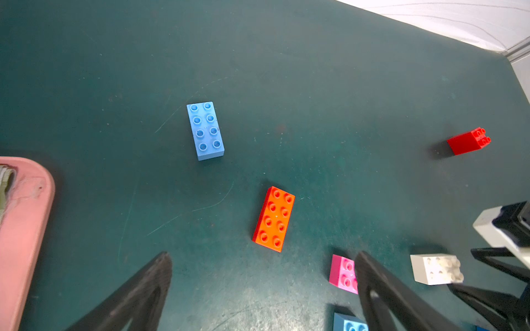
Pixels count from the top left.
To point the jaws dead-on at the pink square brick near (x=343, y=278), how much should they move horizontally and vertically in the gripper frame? You'd move 92 mm right and 121 mm down.
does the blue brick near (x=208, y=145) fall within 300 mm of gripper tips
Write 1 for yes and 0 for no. 1
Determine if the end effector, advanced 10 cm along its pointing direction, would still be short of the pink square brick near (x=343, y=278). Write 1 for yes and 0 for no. 0
